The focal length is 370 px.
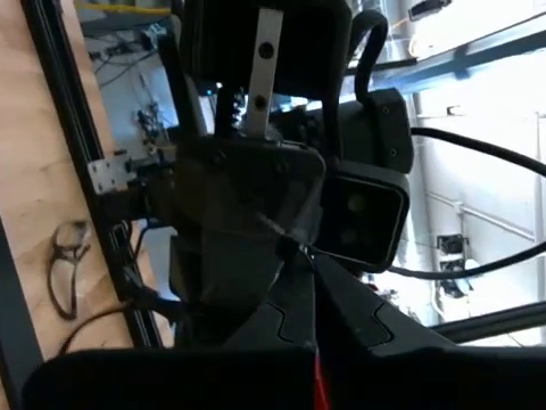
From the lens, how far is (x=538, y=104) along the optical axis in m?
2.696

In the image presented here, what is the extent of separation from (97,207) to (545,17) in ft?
6.288

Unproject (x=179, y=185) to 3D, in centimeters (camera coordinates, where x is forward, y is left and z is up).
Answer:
(15.1, 3.8, 0.8)

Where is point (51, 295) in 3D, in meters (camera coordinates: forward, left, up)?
(0.473, 0.284, -0.116)

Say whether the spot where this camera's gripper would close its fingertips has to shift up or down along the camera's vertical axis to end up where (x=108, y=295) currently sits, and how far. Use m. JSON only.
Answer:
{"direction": "down", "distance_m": 0.132}

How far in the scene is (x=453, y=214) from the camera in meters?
4.103

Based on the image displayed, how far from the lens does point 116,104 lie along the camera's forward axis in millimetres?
2904

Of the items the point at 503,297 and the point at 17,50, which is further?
the point at 503,297

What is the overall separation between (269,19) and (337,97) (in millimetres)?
41

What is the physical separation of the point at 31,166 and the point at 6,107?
0.252 feet

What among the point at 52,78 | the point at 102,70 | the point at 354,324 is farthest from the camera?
the point at 102,70

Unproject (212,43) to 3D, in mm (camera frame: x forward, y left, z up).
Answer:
(148, 24, 64)

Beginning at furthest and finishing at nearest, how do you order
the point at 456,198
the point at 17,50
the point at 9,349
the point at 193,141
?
the point at 456,198
the point at 17,50
the point at 9,349
the point at 193,141

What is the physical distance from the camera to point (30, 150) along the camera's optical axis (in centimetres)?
49.0

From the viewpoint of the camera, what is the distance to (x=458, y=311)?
11.762 ft

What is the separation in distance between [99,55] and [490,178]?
3423 mm

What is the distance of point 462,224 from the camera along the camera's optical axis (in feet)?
13.049

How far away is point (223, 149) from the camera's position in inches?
5.93

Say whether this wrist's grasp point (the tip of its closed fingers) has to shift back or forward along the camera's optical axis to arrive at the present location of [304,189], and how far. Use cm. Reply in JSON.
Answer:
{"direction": "forward", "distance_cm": 3.9}

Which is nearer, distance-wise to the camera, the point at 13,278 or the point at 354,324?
the point at 354,324

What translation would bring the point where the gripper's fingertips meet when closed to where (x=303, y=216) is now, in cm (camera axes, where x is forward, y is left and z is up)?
(3.8, 0.0, 1.6)

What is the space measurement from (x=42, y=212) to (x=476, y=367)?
0.559 metres

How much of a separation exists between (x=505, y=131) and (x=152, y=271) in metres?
3.266

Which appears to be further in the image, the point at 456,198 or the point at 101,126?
the point at 456,198

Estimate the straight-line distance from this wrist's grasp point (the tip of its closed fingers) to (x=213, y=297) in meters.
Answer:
0.031

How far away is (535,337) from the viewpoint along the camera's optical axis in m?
3.063

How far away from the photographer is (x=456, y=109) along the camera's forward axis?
12.071 ft
